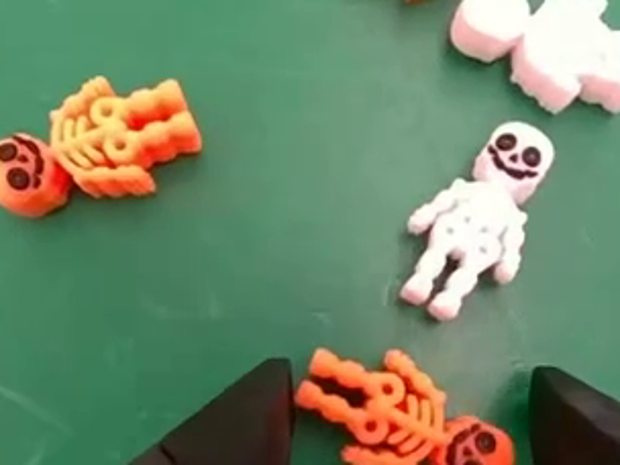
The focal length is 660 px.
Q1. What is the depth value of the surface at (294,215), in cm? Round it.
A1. About 12 centimeters

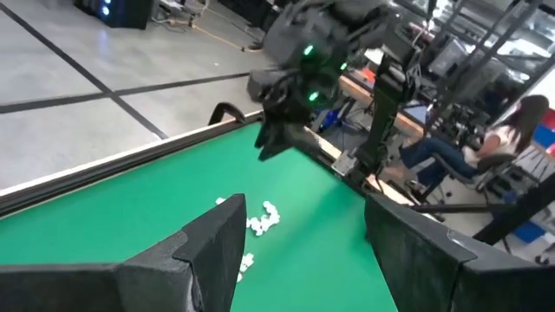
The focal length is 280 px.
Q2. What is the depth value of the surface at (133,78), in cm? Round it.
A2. About 224 centimeters

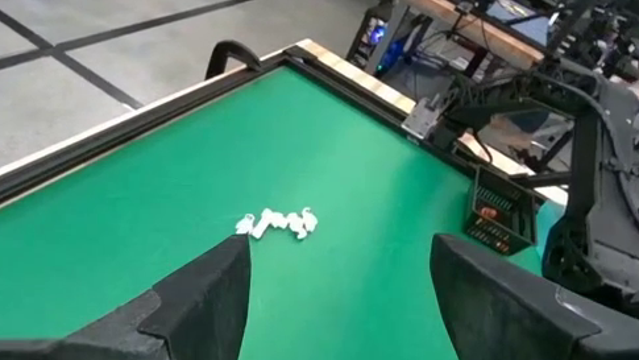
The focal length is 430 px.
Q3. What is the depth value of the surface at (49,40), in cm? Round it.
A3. About 192 centimeters

